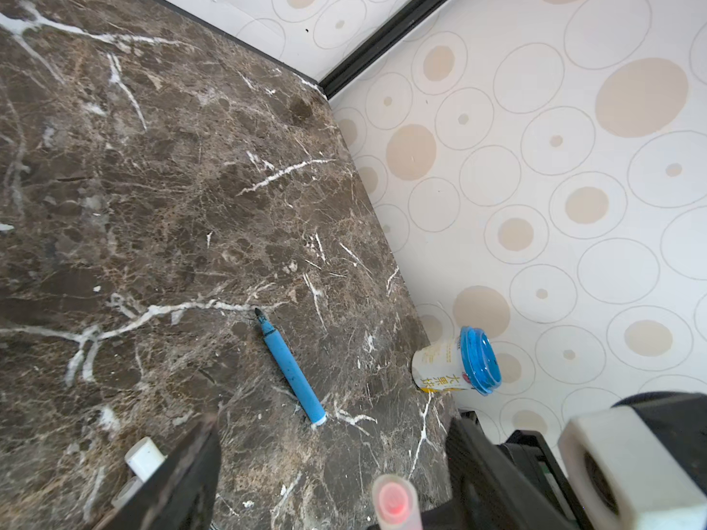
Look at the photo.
How far does the camera sit from the point at (14, 354)?
1) 0.263 m
2) 0.700 m
3) 0.429 m
4) 0.161 m
Answer: 4
ok so the point at (190, 247) and the point at (217, 515), which one is further away from the camera in this shot
1) the point at (190, 247)
2) the point at (217, 515)
Answer: 1
Need depth of the point at (441, 23) from the camera.
1) 0.605 m
2) 0.333 m
Answer: 1
Estimate depth: the point at (71, 221).
1) 0.114 m
2) 0.203 m
Answer: 2
So how far is the point at (190, 247) from the point at (56, 177)?
1) 0.148 m
2) 0.099 m
Answer: 2
From the viewpoint of this shot, is the point at (56, 177) under 0.13 m away?
1) Yes
2) No
Answer: 2
